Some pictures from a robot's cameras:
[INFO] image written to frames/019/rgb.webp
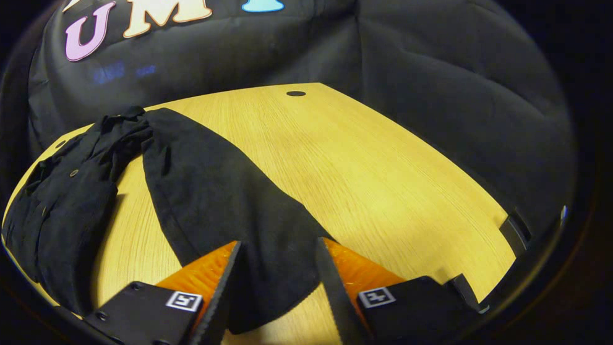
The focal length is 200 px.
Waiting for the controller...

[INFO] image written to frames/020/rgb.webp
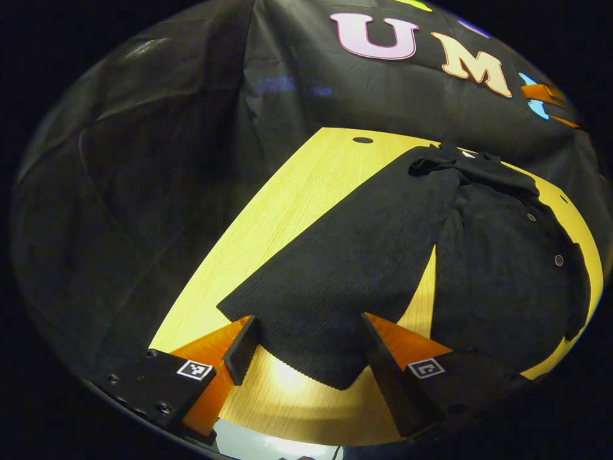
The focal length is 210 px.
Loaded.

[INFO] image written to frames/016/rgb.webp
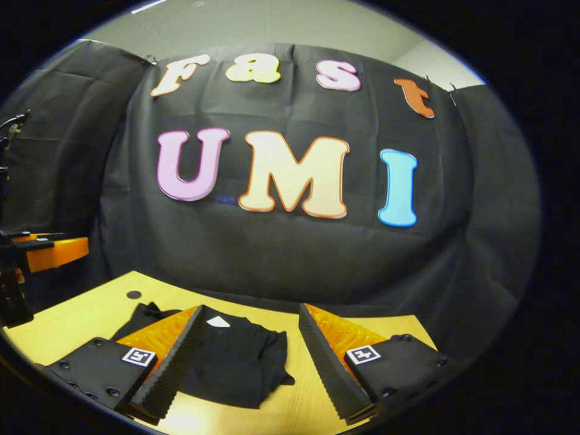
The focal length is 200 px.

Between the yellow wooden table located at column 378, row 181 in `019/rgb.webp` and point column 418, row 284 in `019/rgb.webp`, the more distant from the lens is the yellow wooden table located at column 378, row 181 in `019/rgb.webp`.
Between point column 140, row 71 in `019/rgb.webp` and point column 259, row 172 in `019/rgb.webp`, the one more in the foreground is point column 259, row 172 in `019/rgb.webp`.
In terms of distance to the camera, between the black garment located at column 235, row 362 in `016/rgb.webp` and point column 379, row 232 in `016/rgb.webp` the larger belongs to point column 379, row 232 in `016/rgb.webp`.
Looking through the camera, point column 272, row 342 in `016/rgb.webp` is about 36.6 cm away.
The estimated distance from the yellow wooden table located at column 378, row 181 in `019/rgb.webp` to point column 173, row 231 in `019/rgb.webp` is 20.9 cm.
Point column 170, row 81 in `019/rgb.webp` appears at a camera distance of 56.2 cm.
